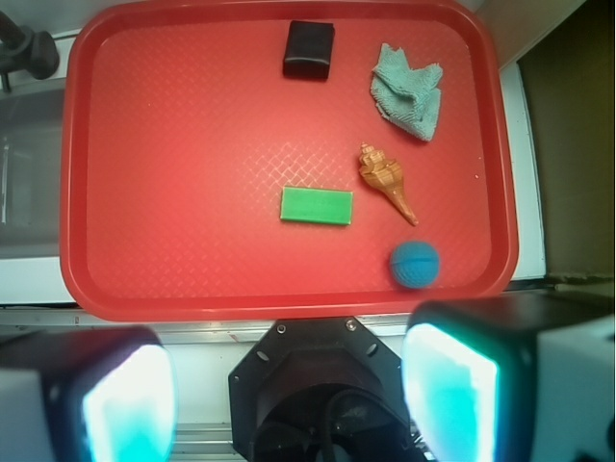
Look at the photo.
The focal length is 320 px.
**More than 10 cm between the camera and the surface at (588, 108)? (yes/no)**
Yes.

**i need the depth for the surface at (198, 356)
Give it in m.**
I'd say 0.284 m.

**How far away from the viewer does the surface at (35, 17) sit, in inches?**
About 11.3 in.

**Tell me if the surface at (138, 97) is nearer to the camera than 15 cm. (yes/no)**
No.

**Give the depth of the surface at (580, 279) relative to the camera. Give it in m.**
0.268 m or so.

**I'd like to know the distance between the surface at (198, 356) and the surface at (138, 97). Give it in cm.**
Roughly 25.0 cm in a straight line.

